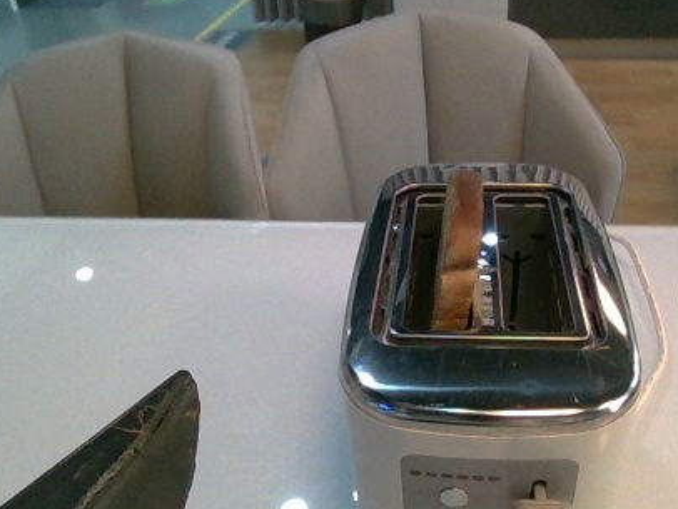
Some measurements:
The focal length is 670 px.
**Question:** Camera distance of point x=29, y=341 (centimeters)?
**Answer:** 67.7 cm

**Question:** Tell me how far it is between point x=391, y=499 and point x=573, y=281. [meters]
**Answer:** 0.156 m

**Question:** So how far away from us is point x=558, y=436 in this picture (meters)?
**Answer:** 0.290 m

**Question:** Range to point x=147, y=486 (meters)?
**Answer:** 0.086 m

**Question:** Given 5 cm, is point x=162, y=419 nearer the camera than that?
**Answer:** No

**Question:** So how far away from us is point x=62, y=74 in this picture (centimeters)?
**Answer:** 96.4 cm

